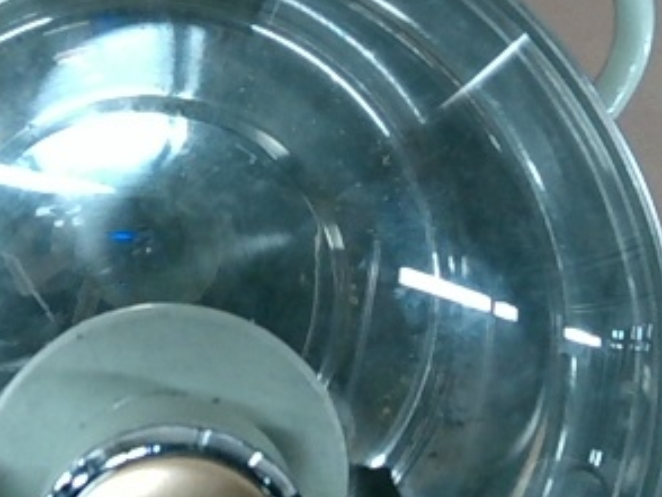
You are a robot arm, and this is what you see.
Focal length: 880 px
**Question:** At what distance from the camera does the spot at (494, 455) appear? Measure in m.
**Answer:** 0.223 m

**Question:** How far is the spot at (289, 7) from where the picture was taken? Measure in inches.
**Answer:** 7.7 in

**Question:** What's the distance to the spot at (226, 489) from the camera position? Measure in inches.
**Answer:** 5.4 in

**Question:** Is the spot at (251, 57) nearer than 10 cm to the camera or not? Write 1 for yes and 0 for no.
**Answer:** 0

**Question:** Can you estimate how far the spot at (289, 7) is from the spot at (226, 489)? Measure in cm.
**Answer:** 10.8 cm

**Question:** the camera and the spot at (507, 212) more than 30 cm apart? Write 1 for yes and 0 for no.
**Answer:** 0

